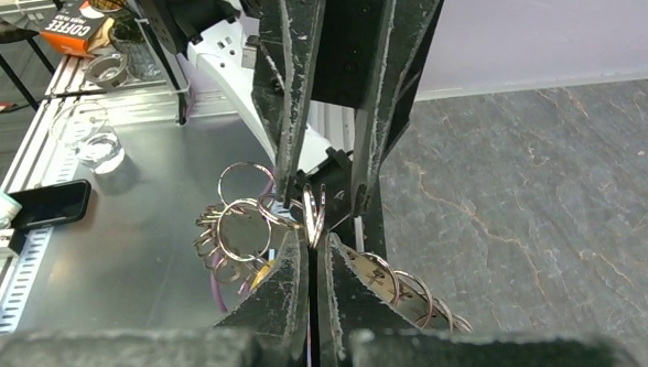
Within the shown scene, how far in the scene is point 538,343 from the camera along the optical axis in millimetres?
34

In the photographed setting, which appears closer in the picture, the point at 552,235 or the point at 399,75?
the point at 399,75

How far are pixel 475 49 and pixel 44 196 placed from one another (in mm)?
731

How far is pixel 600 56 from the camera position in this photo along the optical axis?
0.80 meters

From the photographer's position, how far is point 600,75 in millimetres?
789

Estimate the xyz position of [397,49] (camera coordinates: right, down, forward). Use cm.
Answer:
(2.5, -4.5, 15.9)

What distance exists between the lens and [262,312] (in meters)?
0.09

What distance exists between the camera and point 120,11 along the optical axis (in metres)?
0.77

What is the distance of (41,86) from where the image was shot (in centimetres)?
208.5

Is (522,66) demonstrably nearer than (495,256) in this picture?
No

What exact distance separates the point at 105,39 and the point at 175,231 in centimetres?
47.8

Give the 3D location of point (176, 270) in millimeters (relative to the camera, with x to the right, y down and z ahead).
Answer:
(-200, 119, 644)

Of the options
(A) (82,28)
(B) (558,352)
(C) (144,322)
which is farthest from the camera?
(A) (82,28)

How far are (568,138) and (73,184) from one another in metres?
0.76

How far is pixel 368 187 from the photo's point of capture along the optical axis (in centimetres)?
15.1

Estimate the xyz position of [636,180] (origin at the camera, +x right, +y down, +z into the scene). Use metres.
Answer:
(0.428, -0.004, 0.649)

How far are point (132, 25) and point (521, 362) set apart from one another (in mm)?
909

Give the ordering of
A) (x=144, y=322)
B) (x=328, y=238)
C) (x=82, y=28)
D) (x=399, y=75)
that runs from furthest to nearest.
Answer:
1. (x=82, y=28)
2. (x=144, y=322)
3. (x=399, y=75)
4. (x=328, y=238)

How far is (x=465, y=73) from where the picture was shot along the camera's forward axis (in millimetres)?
826

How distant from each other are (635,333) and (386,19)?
53.8 cm

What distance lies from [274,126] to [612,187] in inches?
24.32

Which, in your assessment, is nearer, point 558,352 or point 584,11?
point 558,352

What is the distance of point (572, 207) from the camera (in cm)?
63.6
